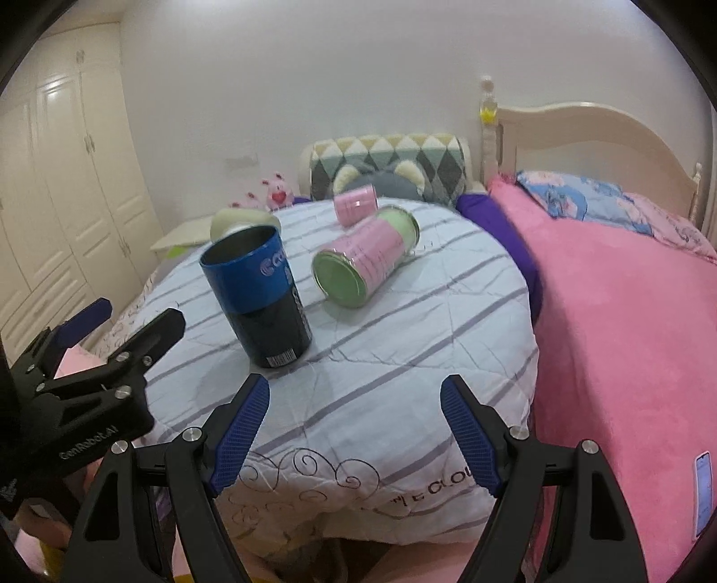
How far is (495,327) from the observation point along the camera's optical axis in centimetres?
22.7

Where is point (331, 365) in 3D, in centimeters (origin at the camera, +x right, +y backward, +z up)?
(-1.8, -22.2, -4.8)

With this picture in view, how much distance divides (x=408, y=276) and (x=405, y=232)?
0.051 metres

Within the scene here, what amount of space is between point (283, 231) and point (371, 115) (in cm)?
95.3

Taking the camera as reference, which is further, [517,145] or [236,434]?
[517,145]

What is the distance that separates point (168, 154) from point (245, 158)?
2.104 feet

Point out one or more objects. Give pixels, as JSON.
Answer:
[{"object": "pink bed", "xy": [628, 324]}]

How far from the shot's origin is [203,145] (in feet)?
4.099

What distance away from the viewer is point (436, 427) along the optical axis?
0.170m

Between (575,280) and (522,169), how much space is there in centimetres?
81.3

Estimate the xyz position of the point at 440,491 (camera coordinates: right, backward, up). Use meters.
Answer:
(0.064, -0.164, -0.136)

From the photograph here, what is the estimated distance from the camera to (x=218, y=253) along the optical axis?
20.5 cm

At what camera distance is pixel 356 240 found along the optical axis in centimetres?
26.0

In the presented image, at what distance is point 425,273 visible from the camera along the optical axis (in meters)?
0.307

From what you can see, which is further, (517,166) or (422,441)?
(517,166)

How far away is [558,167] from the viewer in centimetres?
91.8

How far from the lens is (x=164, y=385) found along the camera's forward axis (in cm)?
21.8
